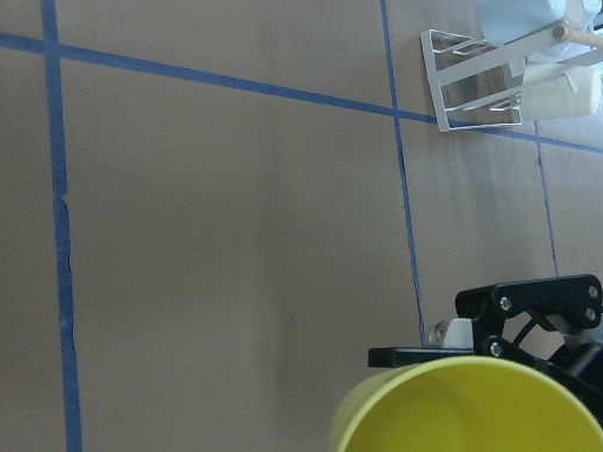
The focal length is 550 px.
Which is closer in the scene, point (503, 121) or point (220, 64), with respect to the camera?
point (220, 64)

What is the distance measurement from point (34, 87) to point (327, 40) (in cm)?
31.4

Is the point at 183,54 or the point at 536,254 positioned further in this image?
the point at 536,254

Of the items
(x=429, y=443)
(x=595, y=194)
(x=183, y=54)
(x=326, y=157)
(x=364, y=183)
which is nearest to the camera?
(x=429, y=443)

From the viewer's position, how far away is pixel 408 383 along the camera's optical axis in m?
0.24

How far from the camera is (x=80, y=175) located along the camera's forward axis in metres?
0.38

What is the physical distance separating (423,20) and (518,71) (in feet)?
0.56

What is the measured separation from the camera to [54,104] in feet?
1.23

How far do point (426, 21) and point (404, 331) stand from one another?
407mm

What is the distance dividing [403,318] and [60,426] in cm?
37.2

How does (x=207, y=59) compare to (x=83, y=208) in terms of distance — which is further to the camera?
(x=207, y=59)

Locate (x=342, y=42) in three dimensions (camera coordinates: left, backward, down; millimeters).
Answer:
(-44, -594, -200)

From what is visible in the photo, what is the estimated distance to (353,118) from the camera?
592 mm

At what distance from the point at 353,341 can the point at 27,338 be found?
307 millimetres

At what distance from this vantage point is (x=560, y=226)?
94.6cm

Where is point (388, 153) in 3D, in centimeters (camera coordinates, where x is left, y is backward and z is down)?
(-10.0, -62.9, -8.4)

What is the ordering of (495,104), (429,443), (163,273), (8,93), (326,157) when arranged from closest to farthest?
(429,443), (8,93), (163,273), (326,157), (495,104)

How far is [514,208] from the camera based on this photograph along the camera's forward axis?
832 mm

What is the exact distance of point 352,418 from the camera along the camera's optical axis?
198 millimetres

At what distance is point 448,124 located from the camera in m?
0.71

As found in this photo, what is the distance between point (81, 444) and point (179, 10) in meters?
0.34

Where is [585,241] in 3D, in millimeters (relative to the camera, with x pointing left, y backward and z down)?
(-532, -1021, 30)

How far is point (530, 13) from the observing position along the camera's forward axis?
0.61 m
